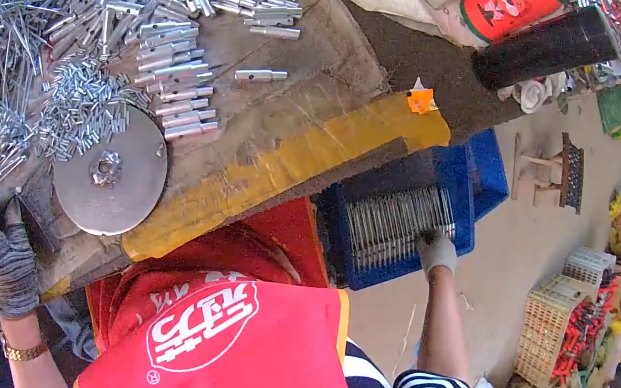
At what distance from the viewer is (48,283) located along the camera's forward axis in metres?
0.21

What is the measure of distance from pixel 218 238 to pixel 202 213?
0.11 metres

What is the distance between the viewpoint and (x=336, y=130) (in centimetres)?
28.8

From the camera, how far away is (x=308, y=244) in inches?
16.27

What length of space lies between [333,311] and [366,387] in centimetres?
8.0

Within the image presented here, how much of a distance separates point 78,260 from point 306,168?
0.25 metres

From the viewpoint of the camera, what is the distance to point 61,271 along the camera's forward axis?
0.21 meters

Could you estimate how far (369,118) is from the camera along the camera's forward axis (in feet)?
0.98

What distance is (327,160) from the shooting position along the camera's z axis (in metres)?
0.29

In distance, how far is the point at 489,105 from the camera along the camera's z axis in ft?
1.14

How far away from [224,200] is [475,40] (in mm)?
405

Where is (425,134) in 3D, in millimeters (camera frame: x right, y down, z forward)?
(132, -71, 319)

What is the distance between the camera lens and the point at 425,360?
1.208 feet

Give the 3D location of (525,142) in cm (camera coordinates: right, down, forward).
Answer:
(96.6, -25.9, 105.3)

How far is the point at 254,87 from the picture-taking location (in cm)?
26.8

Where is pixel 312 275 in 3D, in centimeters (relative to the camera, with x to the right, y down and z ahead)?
(0.3, 11.1, 39.3)

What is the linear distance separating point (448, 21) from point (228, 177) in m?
0.36
